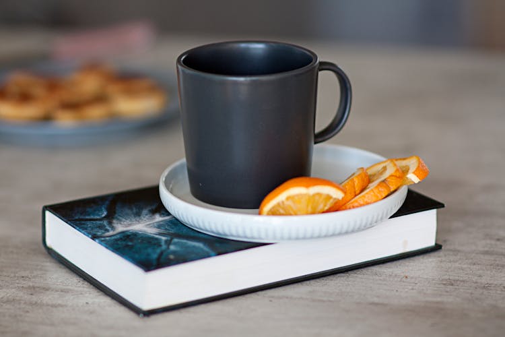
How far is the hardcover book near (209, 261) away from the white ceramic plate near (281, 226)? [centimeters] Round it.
4
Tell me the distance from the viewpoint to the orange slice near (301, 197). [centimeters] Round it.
60
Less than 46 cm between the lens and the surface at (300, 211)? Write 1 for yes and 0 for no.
0
